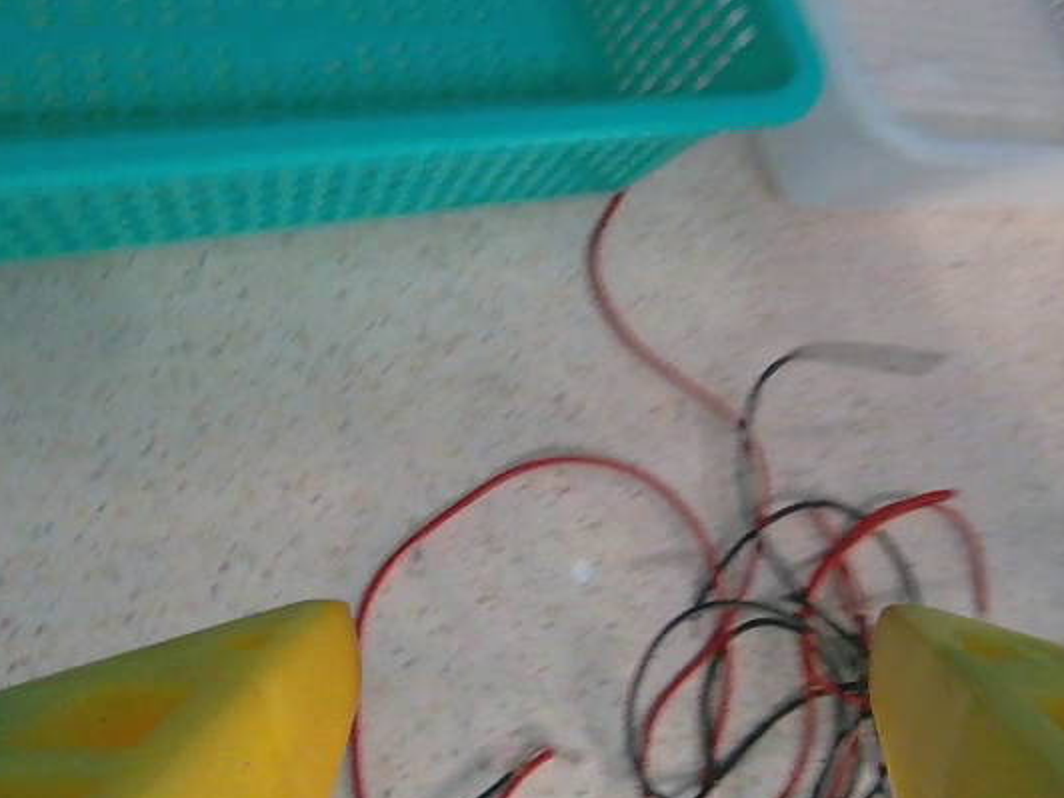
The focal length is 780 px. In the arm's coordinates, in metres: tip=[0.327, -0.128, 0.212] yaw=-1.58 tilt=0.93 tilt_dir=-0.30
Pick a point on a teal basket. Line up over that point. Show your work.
Teal basket: at (199, 61)
Going straight down, the gripper lands at: (401, 676)
Offset right in the image ≈ -0.108 m
Offset up in the image ≈ 0.233 m
Image right, in the arm's axes = (cos(yaw), sin(yaw)) = (cos(-1.58), sin(-1.58)) = (-0.009, -1.000)
Image up, in the arm's axes = (-sin(yaw), cos(yaw)) = (1.000, -0.009)
Move = offset right * image right + offset up * image up = -0.108 * (-0.009, -1.000) + 0.233 * (1.000, -0.009) = (0.234, 0.106) m
New position = tip + move = (0.327, -0.128) + (0.234, 0.106) = (0.561, -0.022) m
Distance to move = sqrt(0.234^2 + 0.106^2) = 0.257 m
Lined up to begin with (within 0.02 m)? 0.257 >= 0.02, so no
